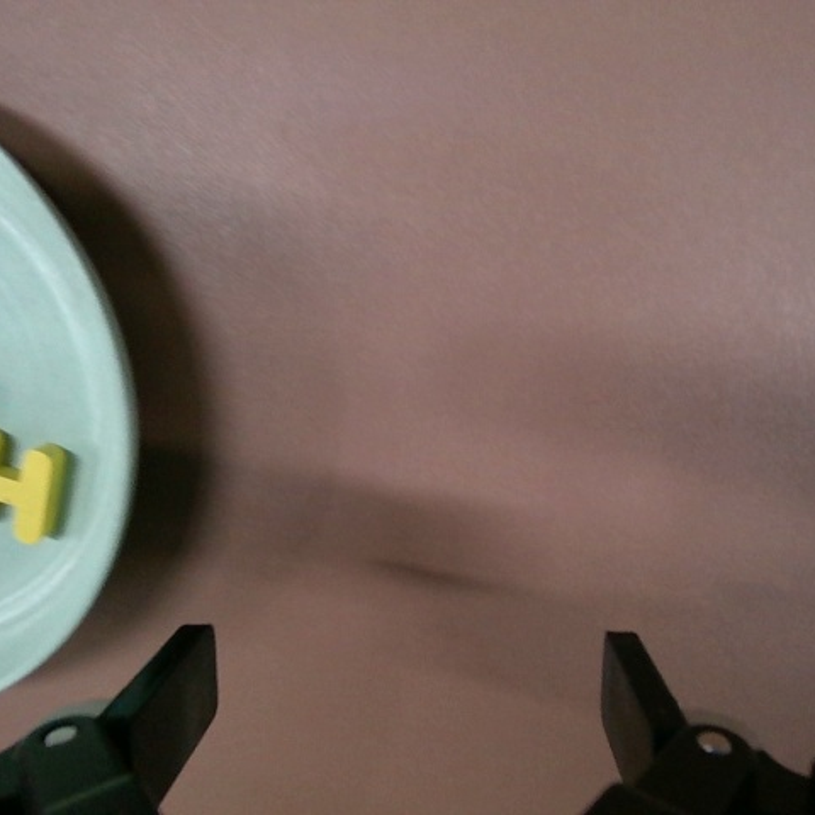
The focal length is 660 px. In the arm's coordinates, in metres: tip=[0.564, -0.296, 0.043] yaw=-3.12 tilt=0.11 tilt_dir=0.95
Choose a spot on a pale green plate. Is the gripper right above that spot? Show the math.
Pale green plate: pixel (22, 612)
Spot straight below the gripper: (429, 581)
Error right in the picture ≈ -0.133 m
Error up in the picture ≈ -0.009 m
Picture right, in the arm's axes = (cos(yaw), sin(yaw)) = (cos(-3.12), sin(-3.12)) = (-1.000, -0.022)
Picture up, in the arm's axes = (-sin(yaw), cos(yaw)) = (0.022, -1.000)
Move = error right × picture right + error up × picture up = -0.133 × (-1.000, -0.022) + (-0.009) × (0.022, -1.000) = (0.133, 0.012) m
New position = tip + move = (0.564, -0.296) + (0.133, 0.012) = (0.697, -0.284) m
Length of the move = √(0.133² + 0.012²) = 0.134 m
Lined up (within 0.02 m)? 0.134 ≥ 0.02, so no
